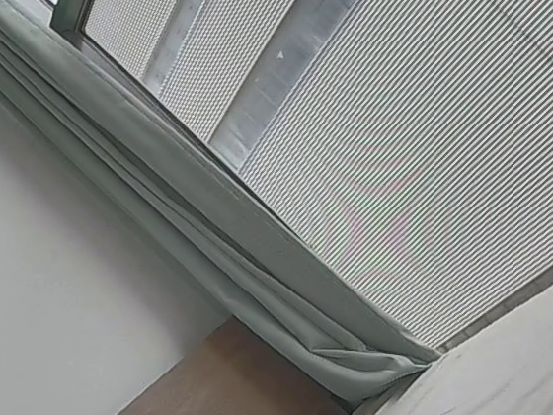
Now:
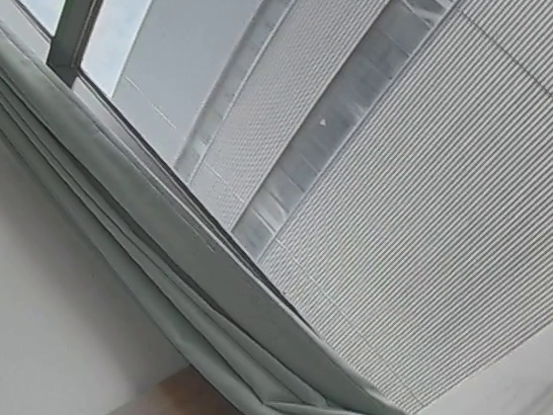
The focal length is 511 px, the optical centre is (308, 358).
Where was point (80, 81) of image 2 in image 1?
[86, 46]
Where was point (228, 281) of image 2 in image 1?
[269, 240]
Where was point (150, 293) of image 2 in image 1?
[190, 255]
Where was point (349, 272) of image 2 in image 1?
[381, 228]
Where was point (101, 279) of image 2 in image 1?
[133, 243]
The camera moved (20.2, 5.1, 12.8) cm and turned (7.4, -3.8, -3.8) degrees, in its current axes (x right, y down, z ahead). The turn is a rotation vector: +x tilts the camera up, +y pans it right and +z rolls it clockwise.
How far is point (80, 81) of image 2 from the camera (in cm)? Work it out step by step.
Same point in image 1: (86, 46)
Lens distortion: too large to triangulate
Depth by eye ≈ 151.6 cm
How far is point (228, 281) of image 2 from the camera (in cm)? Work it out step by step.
Same point in image 1: (269, 240)
Lens distortion: small
Corrected for the turn = (269, 240) rotated by (-7.4, 3.8, 3.8) degrees = (309, 307)
Shift in x = 309 - 228 = 81 px
Pixels from centre = 309 - 308 = 1 px
Depth = (focal length × move right - pixels from centre × move ahead) / shift = (511 × 20.2 - 1 × 12.8) / 81 = (10322.2 - 12.8) / 81 = 10309.4 / 81 = 127.3 cm
